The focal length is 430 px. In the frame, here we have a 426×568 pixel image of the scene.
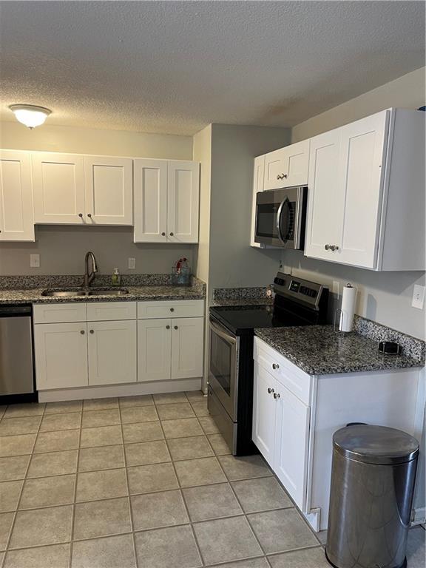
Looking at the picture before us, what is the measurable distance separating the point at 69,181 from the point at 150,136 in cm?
91

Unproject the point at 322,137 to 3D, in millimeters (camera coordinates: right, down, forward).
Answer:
(649, -873, 2551)

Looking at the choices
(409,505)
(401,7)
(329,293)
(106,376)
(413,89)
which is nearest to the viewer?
(401,7)

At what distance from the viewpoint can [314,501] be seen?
215 cm

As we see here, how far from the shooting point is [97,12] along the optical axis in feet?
5.55

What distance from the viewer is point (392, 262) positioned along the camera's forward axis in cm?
212

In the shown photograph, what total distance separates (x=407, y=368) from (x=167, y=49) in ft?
6.43

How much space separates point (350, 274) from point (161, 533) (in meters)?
1.89

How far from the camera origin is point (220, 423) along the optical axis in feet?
10.4

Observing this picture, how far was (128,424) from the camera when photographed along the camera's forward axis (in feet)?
10.9

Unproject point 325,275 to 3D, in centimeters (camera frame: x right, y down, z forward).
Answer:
(83, -6, 319)

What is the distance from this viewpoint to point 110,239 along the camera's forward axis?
13.6 feet

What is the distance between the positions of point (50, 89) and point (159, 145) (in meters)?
1.49

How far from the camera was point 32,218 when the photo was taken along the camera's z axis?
3.69 meters

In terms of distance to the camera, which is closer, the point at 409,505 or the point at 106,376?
the point at 409,505

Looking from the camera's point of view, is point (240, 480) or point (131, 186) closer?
point (240, 480)

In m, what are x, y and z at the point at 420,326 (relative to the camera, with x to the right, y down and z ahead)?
(1.07, 0.22, 2.21)

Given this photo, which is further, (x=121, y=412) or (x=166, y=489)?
(x=121, y=412)

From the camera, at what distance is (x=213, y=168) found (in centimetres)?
366

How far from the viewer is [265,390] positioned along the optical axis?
261 centimetres

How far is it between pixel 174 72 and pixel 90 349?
2318 millimetres

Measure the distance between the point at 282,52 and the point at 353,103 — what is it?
95 cm

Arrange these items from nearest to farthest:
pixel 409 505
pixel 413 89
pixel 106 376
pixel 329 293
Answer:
pixel 409 505 → pixel 413 89 → pixel 329 293 → pixel 106 376
